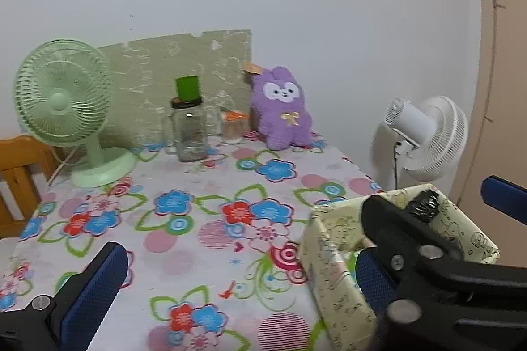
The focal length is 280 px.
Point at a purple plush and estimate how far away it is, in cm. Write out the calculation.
Pixel: (278, 96)
Opposite edges: (258, 114), (304, 103)
Apparent span = √((304 − 258)² + (114 − 103)²) = 47 px
Actual span ≈ 11.9 cm
Depth = focal length × actual span ÷ apparent span = 280 × 11.9 ÷ 47 = 70.9 cm
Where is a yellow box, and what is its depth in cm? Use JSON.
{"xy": [320, 240], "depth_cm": 26.6}
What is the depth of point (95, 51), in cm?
42.0
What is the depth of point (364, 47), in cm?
74.3
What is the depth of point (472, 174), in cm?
97.0
